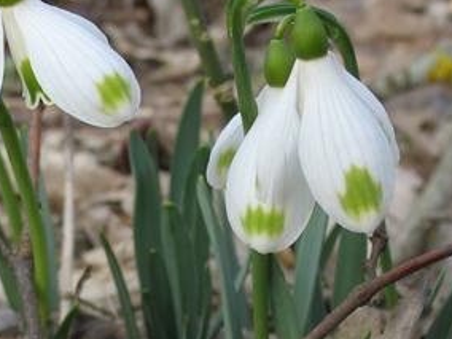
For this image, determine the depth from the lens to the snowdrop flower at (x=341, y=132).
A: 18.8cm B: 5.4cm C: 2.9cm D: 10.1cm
A
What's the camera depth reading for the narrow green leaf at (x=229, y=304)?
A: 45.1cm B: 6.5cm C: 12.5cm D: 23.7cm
D
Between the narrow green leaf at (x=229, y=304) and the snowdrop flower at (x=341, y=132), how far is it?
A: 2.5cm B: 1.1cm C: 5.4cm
C
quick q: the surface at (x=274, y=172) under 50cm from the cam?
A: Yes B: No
A
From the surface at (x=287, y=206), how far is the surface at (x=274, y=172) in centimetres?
0.5cm
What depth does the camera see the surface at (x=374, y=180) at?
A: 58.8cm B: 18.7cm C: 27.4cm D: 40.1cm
B
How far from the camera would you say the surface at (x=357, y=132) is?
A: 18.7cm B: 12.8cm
A
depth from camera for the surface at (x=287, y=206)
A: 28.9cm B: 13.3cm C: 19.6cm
C
